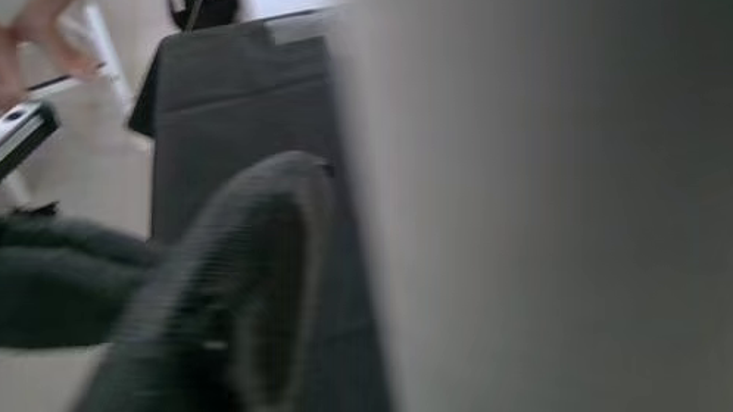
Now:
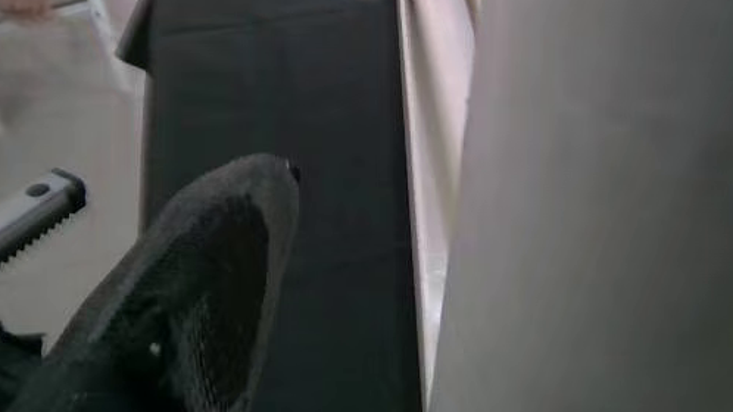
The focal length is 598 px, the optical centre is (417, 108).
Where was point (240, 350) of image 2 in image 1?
on the gripper
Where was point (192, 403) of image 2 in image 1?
on the gripper
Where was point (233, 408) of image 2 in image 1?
on the gripper
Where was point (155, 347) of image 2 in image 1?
on the gripper
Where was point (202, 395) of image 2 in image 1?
on the gripper
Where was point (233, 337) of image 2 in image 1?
on the gripper
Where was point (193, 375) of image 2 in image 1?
on the gripper
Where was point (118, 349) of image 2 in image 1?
on the gripper
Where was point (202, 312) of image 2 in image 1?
on the gripper
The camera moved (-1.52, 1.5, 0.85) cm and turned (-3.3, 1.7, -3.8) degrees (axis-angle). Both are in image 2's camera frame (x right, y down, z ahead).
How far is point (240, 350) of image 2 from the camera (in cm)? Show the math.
In image 1: it moves with the camera, so can't triangulate
Depth by eye ≈ 7.8 cm
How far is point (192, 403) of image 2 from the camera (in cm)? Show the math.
In image 1: it moves with the camera, so can't triangulate
Depth by eye ≈ 6.7 cm
